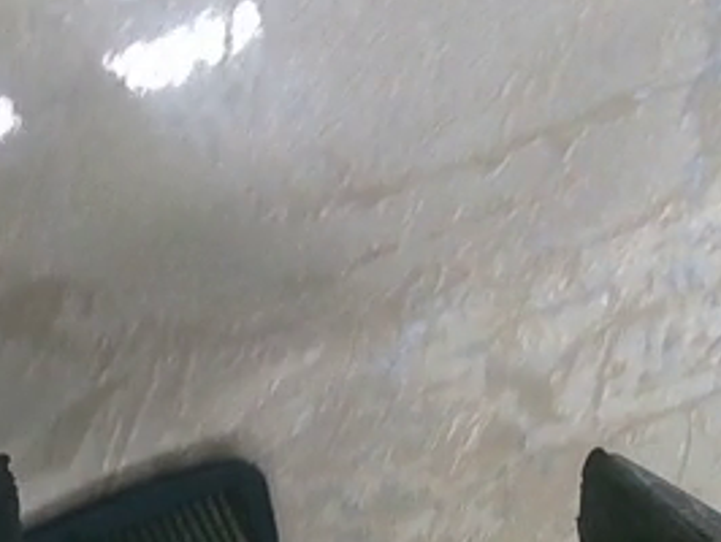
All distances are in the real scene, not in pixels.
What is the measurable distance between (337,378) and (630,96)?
7.4cm

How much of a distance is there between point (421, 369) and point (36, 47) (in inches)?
3.56

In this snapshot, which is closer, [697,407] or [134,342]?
[134,342]

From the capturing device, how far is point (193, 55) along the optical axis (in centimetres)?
15.6

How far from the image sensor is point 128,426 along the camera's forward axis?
171mm

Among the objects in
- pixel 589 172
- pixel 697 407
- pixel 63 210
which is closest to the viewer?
pixel 63 210

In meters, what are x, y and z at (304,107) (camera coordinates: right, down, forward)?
(-0.009, -0.025, 0.167)

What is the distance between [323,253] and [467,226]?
2.9cm

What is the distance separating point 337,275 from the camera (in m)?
0.181

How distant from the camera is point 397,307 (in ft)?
0.622

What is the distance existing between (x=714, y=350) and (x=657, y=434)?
2.2cm

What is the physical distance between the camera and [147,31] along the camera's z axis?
15.1cm

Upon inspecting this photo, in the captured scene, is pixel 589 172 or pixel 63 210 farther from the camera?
pixel 589 172

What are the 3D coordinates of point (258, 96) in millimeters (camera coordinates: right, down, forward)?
(-16, -26, 163)

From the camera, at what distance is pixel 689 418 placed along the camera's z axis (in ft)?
0.792

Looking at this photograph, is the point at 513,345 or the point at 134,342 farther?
the point at 513,345

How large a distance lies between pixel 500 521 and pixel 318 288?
7.5 centimetres

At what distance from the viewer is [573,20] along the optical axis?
0.615 feet

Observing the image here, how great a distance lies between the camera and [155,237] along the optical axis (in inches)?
6.39

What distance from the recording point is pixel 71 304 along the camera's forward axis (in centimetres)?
15.9

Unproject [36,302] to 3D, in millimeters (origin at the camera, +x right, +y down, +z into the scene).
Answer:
(-48, 5, 156)

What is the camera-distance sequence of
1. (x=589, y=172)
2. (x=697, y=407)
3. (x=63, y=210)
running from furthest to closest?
(x=697, y=407)
(x=589, y=172)
(x=63, y=210)

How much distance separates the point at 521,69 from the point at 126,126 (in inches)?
2.75
